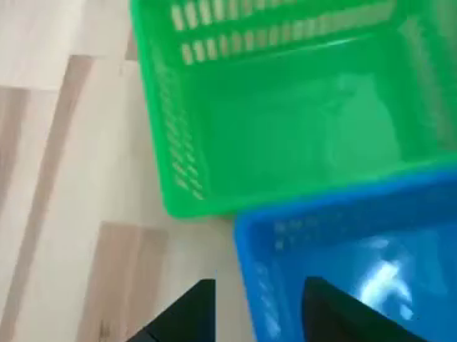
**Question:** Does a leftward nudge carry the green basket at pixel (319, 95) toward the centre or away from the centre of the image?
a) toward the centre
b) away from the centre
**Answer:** a) toward the centre

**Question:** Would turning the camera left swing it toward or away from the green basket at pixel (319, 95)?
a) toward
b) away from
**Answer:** b) away from

